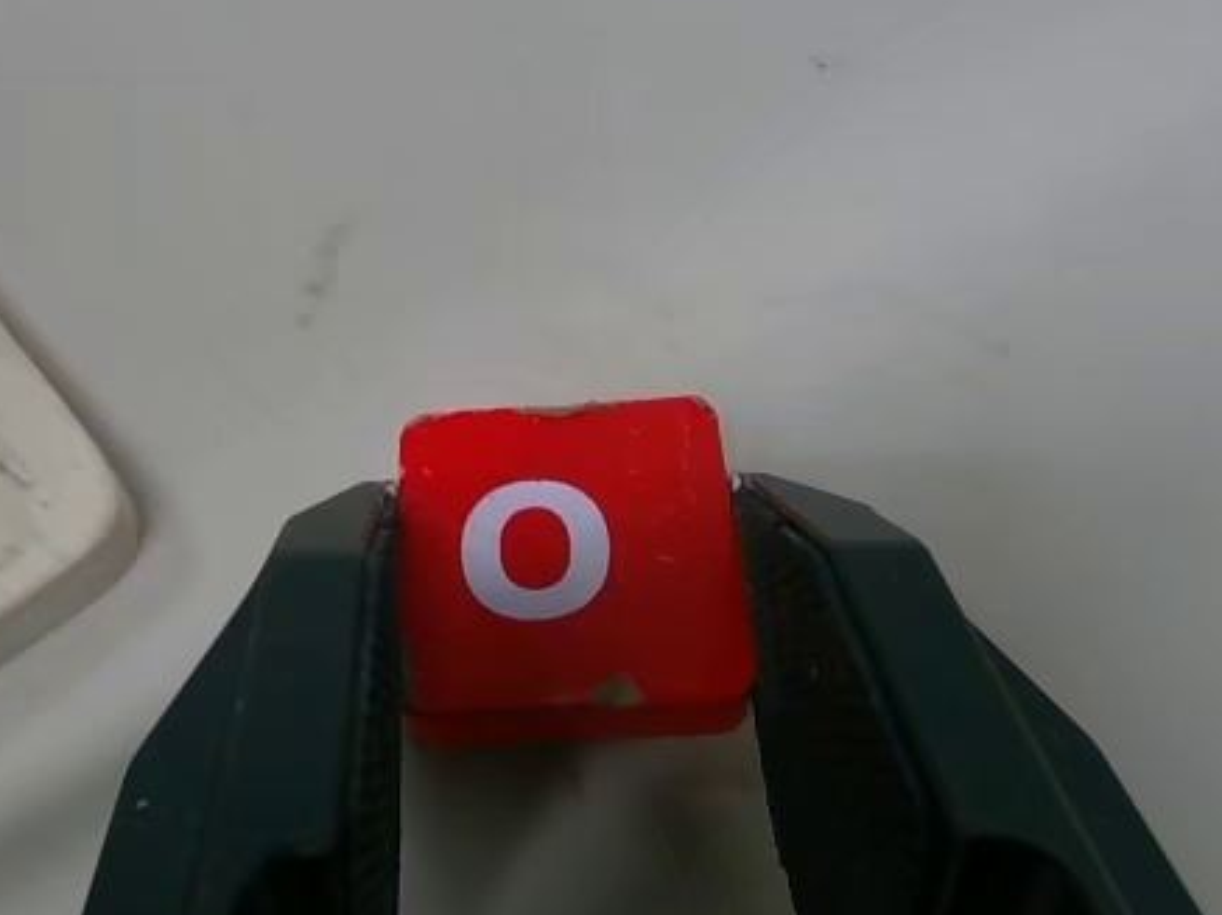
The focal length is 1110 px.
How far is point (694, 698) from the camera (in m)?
0.085
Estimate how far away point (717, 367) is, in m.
0.119
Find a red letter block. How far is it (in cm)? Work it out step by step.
Position in the image: (569, 544)
Edge pixels: (562, 408), (584, 741)
Size in the image = √((584 − 562)² + (741 − 408)²) = 334 px
True size ≈ 2.8 cm
Distance = focal length × true size / size in the image = 1110 × 2.8 / 334 = 9.3 cm
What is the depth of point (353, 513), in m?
0.091
